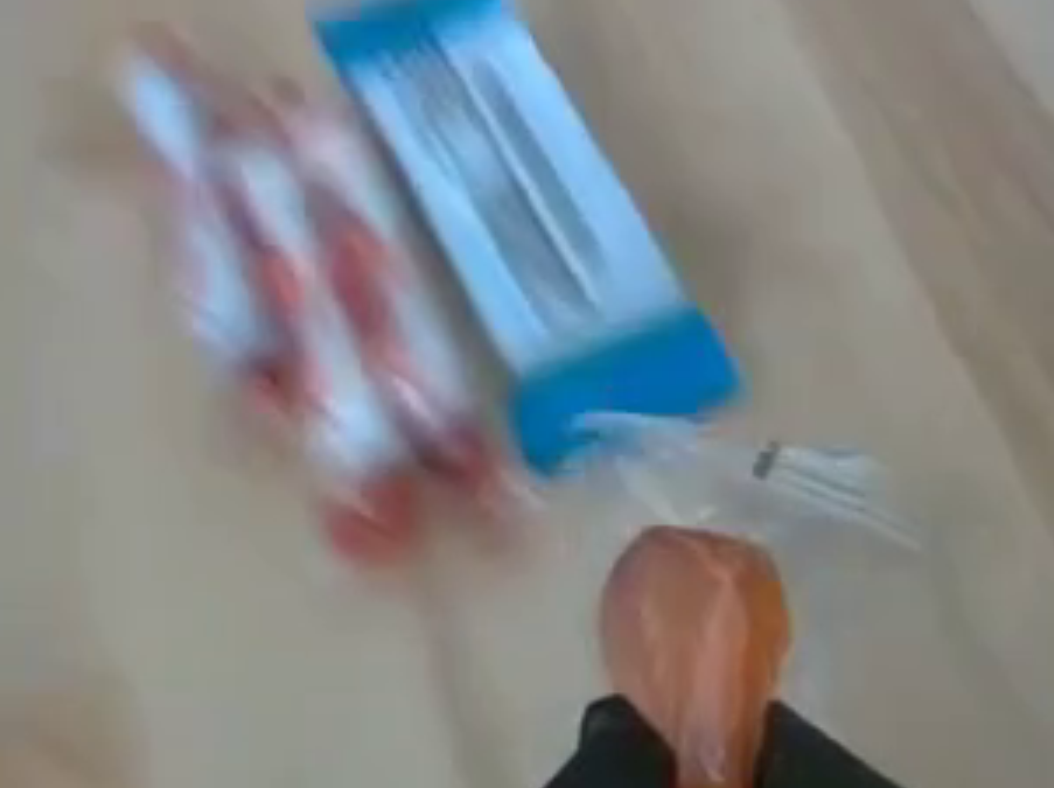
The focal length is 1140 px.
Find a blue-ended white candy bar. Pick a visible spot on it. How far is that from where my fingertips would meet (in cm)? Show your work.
Where the fingertips would meet: pixel (699, 748), depth ≈ 11.0 cm
Blue-ended white candy bar: pixel (604, 341), depth ≈ 17.1 cm
Ahead = object depth − fingertip depth = 17.1 − 11.0 = 6.1 cm
Right of the fingertips ≈ -0.9 cm
Down from the fingertips ≈ -5.0 cm
Distance = √(ahead² + right² + down²) = √(6.1² + (-0.9)² + (-5.0)²) = 7.9 cm
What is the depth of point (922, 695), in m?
0.15
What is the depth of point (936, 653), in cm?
15.6
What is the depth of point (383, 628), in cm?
16.3
